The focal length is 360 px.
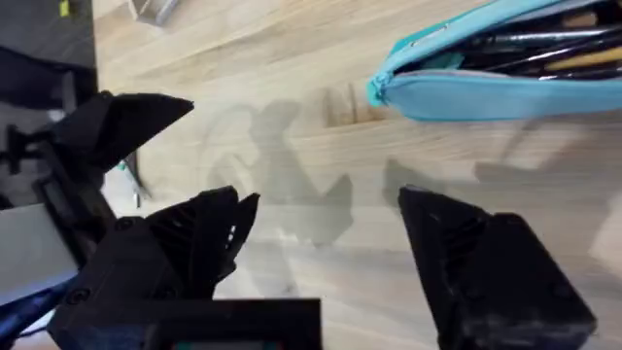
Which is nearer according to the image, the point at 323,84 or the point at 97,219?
the point at 97,219

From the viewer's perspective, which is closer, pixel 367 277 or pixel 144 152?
pixel 367 277

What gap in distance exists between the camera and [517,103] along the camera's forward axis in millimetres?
250

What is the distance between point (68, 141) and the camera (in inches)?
10.70

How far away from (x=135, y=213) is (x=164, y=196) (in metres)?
0.11

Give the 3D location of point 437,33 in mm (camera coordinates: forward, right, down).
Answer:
(259, 89, -100)

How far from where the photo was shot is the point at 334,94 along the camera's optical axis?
0.41m

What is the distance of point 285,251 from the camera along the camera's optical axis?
461mm

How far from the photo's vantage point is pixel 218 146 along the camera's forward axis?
20.70 inches

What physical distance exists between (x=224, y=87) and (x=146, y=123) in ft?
0.76

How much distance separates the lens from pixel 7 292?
207 millimetres

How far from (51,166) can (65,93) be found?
1.43m

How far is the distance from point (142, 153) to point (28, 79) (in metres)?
1.16

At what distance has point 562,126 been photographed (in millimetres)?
284

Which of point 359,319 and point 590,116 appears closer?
point 590,116

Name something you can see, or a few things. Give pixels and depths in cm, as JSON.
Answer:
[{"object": "pens", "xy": [530, 44], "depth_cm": 25.9}, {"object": "table", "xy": [292, 126], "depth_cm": 44.3}, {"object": "light blue bag", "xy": [486, 92], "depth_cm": 24.9}]

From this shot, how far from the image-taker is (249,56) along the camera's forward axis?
0.48 metres

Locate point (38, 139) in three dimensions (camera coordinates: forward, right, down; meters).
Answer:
(0.257, -0.201, -0.022)
